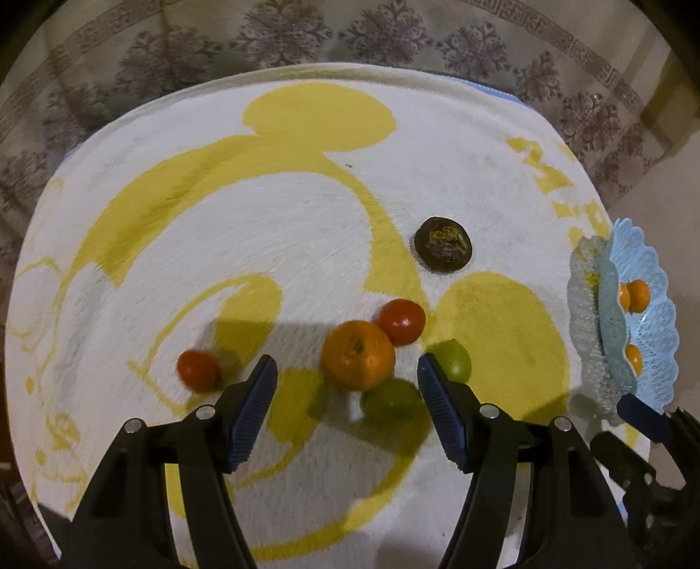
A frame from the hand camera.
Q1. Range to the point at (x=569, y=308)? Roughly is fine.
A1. 7 inches

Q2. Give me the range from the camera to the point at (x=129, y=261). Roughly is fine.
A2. 6 inches

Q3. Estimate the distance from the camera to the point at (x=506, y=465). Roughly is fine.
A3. 2 inches

